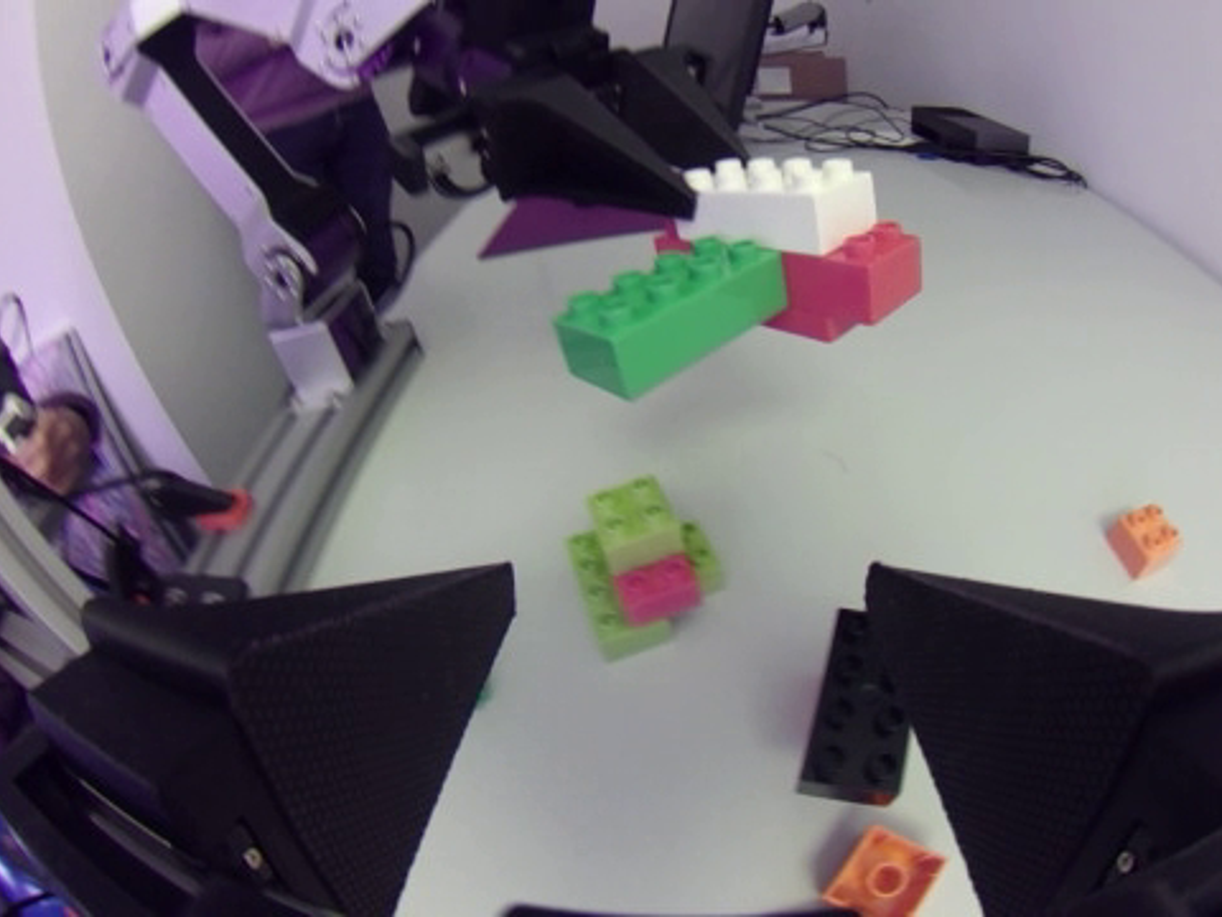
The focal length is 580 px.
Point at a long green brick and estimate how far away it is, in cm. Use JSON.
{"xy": [632, 518], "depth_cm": 22.9}
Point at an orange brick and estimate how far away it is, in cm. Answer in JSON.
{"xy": [1141, 536], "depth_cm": 23.0}
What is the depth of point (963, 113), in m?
0.885
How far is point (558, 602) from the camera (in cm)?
26.6
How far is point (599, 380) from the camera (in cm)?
15.5
